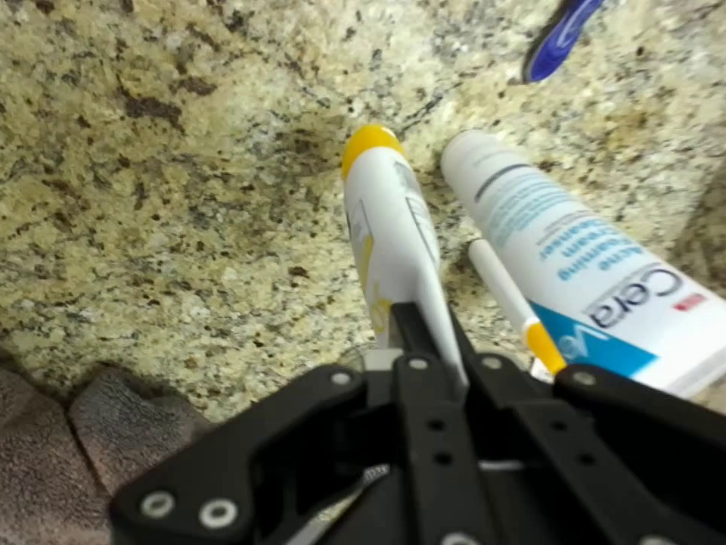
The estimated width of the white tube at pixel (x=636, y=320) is 4.9 cm.
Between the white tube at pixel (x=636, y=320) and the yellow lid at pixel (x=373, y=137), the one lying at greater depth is the yellow lid.
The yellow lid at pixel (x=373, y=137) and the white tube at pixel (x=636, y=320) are 12.2 cm apart.
